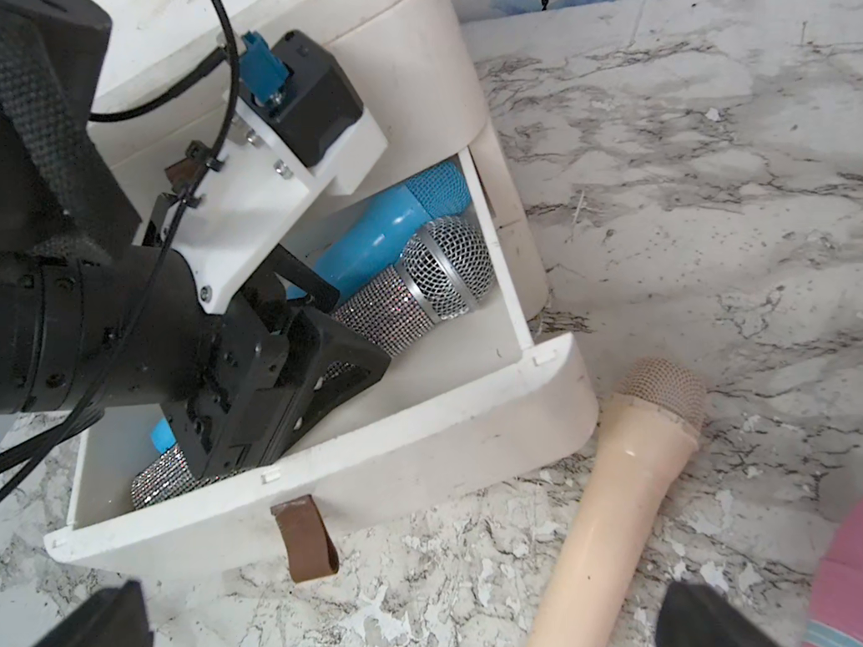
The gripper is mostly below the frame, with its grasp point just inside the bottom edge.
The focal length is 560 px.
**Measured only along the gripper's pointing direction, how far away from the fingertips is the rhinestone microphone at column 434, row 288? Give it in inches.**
7.3 inches.

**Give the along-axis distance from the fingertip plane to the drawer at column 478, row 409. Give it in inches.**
4.5 inches.

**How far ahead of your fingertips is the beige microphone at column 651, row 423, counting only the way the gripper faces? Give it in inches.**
6.4 inches.

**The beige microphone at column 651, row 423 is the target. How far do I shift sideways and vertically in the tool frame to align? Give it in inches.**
Right 5.1 inches, down 3.4 inches.

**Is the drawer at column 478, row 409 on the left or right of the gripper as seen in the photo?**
Right.

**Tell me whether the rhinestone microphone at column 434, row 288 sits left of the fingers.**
No.

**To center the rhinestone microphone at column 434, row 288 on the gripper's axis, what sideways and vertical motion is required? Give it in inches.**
Right 0.9 inches, down 1.1 inches.

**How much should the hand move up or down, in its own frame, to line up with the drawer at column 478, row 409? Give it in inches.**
Down 1.7 inches.

